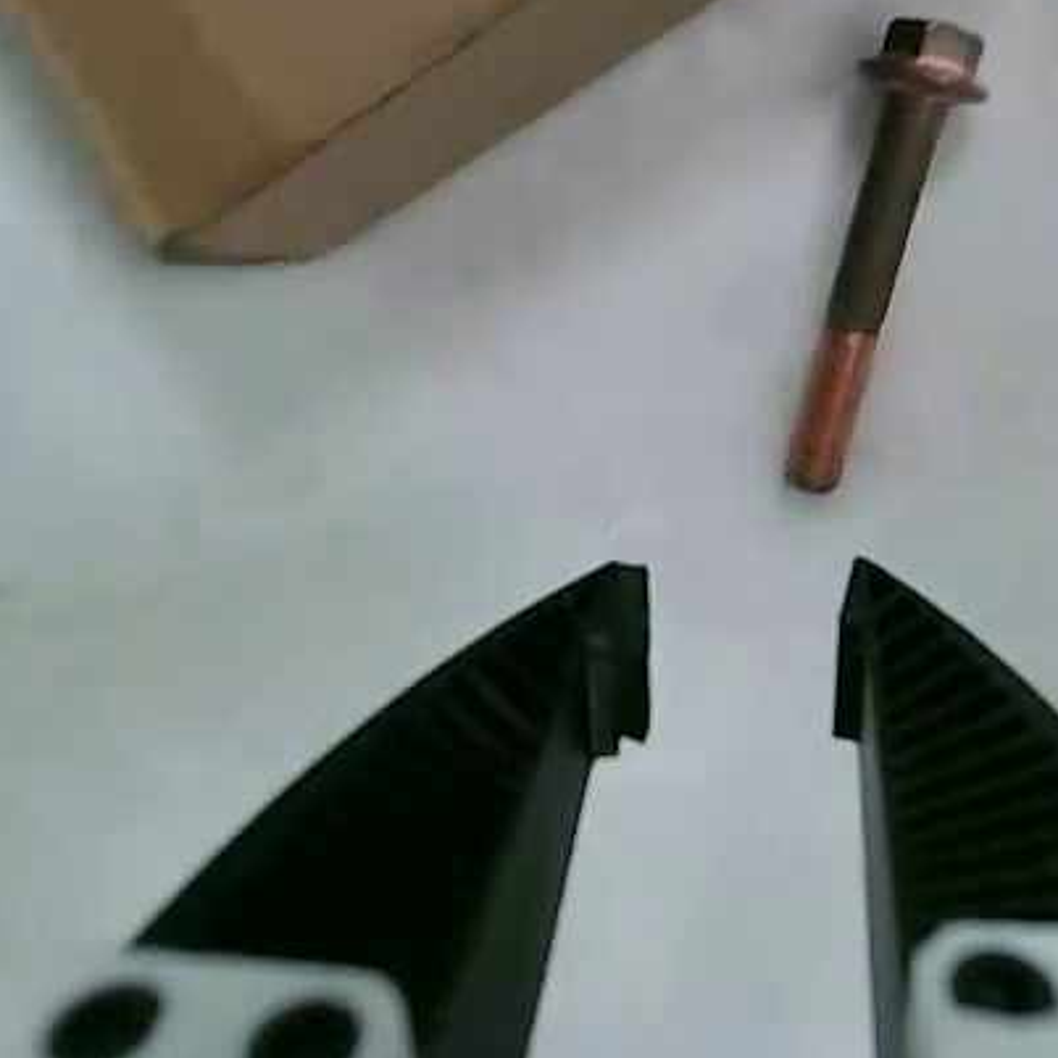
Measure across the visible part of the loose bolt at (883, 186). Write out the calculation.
Physical size ≈ 6.6 cm
Edges: (797, 413), (946, 22)
Apparent size = √((946 − 797)² + (413 − 22)²) = 418 px
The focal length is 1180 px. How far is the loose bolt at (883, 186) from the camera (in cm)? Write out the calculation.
Depth = focal length × physical size ÷ apparent size = 1180 × 6.6 ÷ 418 = 18.6 cm
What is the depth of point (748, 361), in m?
0.203
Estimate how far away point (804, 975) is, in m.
0.217
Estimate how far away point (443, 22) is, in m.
0.196
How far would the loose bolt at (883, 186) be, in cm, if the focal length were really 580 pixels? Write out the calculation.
Depth = focal length × physical size ÷ apparent size = 580 × 6.6 ÷ 418 = 9.2 cm
